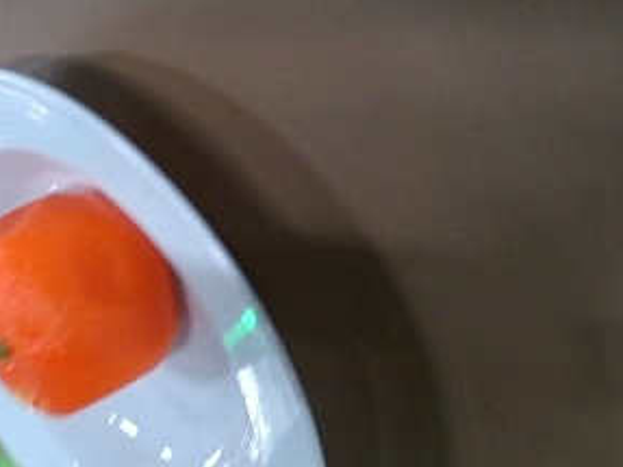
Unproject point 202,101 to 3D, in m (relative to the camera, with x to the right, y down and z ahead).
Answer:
(-0.032, -0.039, 0.246)

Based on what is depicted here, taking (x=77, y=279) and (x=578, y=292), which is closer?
(x=578, y=292)

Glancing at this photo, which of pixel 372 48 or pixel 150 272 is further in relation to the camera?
pixel 150 272

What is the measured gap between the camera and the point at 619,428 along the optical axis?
20.7 centimetres

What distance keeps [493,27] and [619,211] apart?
0.047 metres

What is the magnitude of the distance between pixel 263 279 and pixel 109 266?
0.048 meters

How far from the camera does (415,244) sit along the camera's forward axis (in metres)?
0.220

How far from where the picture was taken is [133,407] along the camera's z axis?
332mm

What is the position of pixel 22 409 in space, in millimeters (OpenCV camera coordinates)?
(-129, 78, 370)

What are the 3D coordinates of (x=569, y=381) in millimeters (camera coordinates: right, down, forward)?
(63, 36, 210)

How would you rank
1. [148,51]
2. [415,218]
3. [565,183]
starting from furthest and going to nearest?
[148,51], [415,218], [565,183]

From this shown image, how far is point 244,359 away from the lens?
24.1cm

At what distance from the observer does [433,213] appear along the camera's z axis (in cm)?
21.2

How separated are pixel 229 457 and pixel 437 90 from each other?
6.18 inches

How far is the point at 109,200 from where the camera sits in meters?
0.269

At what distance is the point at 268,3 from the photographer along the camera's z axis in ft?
0.702

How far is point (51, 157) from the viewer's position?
268mm

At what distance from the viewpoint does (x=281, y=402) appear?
0.772 ft

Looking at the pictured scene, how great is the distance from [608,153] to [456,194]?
0.129 feet

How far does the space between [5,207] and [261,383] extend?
13.4cm

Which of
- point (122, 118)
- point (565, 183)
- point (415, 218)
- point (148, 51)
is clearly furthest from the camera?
point (122, 118)

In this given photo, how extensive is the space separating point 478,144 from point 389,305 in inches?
2.37
